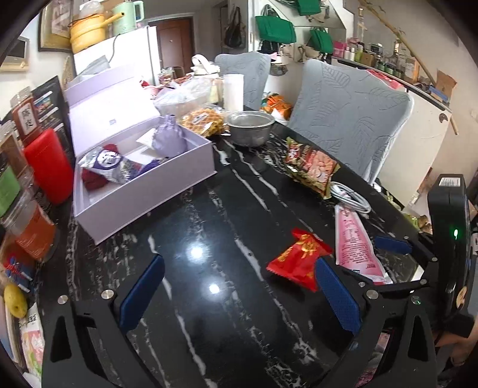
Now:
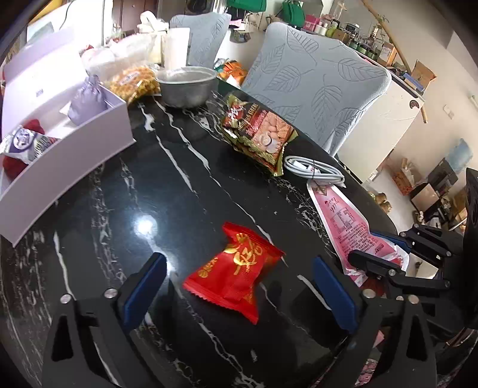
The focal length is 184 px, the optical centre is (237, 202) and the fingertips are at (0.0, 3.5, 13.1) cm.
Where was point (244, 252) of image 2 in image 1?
[308, 243]
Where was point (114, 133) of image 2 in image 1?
[200, 166]
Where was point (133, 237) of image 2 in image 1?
[226, 240]
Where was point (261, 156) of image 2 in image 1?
[314, 185]
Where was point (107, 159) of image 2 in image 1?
[194, 184]
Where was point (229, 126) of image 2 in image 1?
[290, 163]
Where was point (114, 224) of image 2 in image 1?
[208, 231]
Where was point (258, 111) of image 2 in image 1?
[310, 150]
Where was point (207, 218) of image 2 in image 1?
[279, 228]
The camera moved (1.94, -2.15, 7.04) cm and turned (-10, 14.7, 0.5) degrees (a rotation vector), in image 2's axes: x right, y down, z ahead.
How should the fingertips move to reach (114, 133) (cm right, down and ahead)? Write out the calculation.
Match in image 1: (200, 166)
Lens distortion: too large to triangulate
Depth by eye ≈ 16.3 cm
Right of the camera ≈ -13.9 cm
Down from the camera ≈ -7.7 cm
Offset = (right, down, depth) − fingertips = (-13.9, -7.7, 16.3) − (0.0, 3.5, 13.1) = (-13.9, -11.2, 3.2) cm
Between the fingers? no
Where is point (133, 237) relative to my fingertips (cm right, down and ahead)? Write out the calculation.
Match in image 1: (226, 240)
Lens distortion: too large to triangulate
Depth by eye ≈ 13.4 cm
Right of the camera ≈ -8.7 cm
Down from the camera ≈ 2.9 cm
Offset = (right, down, depth) − fingertips = (-8.7, 2.9, 13.4) − (0.0, 3.5, 13.1) = (-8.7, -0.6, 0.3) cm
Between the fingers? no
